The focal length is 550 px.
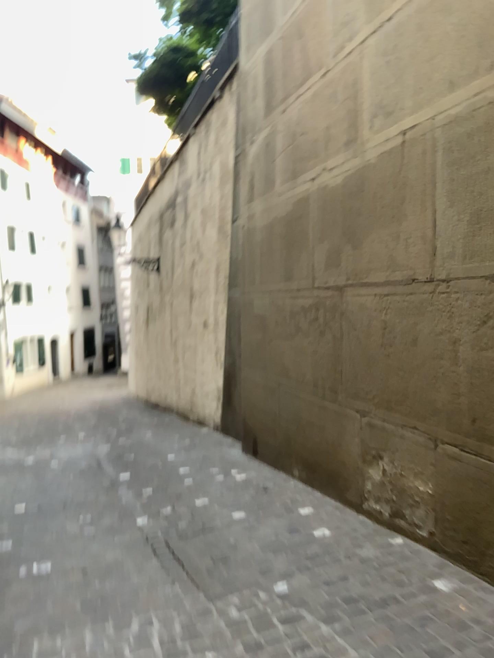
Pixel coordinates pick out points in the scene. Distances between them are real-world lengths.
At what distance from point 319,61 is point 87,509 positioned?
3939mm

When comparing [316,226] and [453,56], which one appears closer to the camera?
[453,56]

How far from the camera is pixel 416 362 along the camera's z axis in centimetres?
313

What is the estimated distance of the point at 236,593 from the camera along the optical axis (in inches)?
110

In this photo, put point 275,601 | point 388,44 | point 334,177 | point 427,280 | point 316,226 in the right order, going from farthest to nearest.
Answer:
point 316,226 > point 334,177 > point 388,44 > point 427,280 > point 275,601

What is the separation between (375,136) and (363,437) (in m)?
1.96

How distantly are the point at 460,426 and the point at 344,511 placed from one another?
1374mm

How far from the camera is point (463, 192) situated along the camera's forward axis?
269 cm

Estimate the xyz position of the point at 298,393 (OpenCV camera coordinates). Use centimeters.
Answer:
(45, 62, 477)

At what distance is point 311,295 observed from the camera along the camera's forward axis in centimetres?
437

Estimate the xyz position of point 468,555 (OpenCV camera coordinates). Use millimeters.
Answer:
(1130, 1187, 2799)

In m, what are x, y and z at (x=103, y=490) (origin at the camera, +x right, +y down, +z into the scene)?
(-1.29, 1.53, 4.97)

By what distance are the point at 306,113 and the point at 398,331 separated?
2045 millimetres

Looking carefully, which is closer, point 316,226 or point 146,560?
point 146,560

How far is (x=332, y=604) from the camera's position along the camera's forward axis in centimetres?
258

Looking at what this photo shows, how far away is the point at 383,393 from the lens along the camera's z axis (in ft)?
11.4

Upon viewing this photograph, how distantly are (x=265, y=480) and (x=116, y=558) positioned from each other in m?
1.75

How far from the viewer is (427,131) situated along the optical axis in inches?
116

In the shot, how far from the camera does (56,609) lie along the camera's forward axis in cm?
274

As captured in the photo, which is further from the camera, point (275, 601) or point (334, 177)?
point (334, 177)

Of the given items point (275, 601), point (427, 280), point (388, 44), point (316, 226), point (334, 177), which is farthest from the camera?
point (316, 226)

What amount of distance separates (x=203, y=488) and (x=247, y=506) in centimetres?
72

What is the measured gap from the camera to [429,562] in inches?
113
